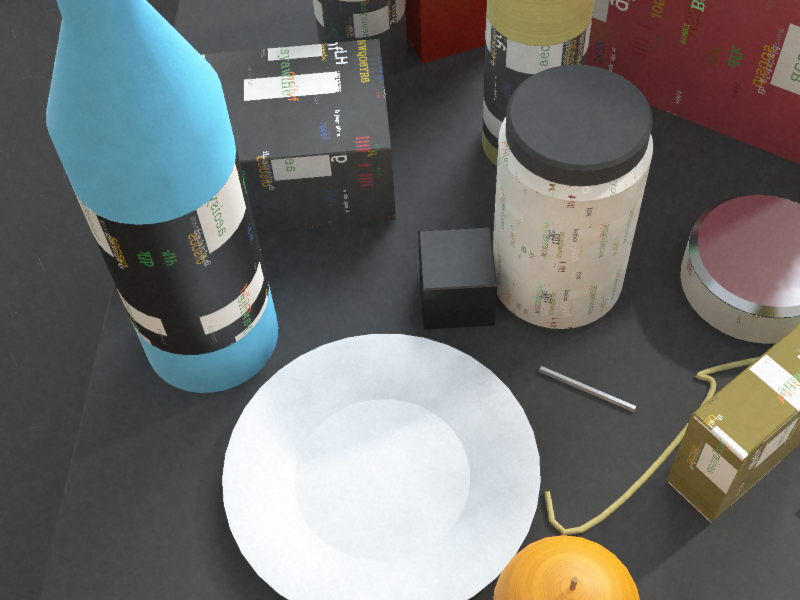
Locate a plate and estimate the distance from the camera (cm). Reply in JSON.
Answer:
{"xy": [381, 473], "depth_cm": 56.7}

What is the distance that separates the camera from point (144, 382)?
1.996 ft

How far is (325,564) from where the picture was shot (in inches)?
21.08

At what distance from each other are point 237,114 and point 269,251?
8.3 cm

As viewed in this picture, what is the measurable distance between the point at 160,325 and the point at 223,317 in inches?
1.24

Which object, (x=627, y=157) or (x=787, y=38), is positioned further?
(x=787, y=38)

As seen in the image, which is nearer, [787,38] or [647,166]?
[647,166]

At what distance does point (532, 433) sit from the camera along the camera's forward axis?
56.5 cm

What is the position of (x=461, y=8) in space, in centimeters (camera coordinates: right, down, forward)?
(4.0, -19.0, 71.4)

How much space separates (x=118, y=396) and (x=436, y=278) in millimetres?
187

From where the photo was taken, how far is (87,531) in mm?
560

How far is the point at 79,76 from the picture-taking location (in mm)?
431

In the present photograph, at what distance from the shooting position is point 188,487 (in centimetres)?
57.1

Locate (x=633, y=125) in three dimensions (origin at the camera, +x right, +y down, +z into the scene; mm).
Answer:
(110, -83, 517)

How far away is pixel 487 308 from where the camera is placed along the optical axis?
60.5 centimetres

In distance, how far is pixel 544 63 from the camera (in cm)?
60.4

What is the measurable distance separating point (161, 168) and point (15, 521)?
42.15 inches

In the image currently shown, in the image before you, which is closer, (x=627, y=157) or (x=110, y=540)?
(x=627, y=157)
